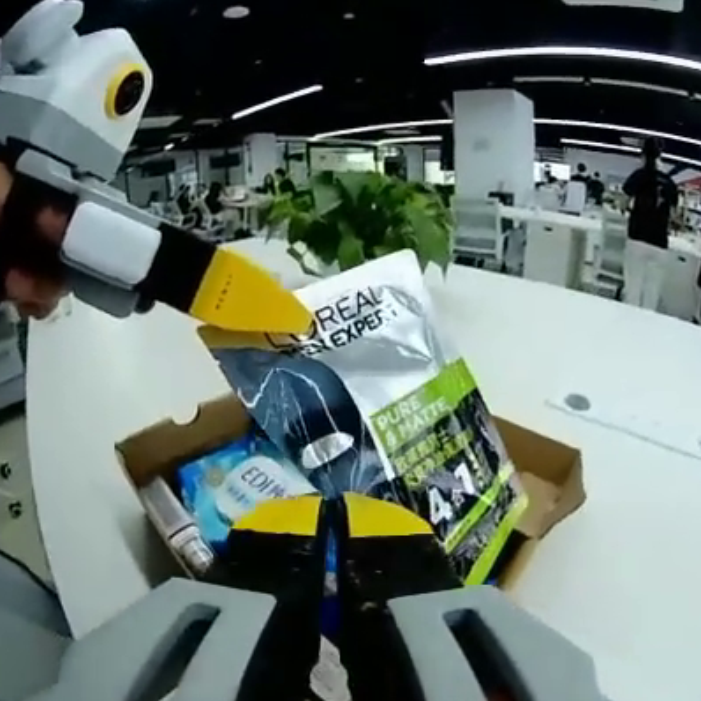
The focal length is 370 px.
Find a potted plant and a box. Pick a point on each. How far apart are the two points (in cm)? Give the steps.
Potted plant: at (344, 219), depth ≈ 61.5 cm
Box: at (548, 465), depth ≈ 29.3 cm
Offset in the image plane ≈ 36.0 cm
Depth offset = 61.5 - 29.3 = 32.2 cm
Straight-line distance = sqrt(offset in the image plane^2 + depth offset^2) = sqrt(36.0^2 + 32.2^2) = 48.3 cm
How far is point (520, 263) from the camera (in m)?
3.054
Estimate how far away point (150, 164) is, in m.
5.563
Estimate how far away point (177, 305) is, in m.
0.118
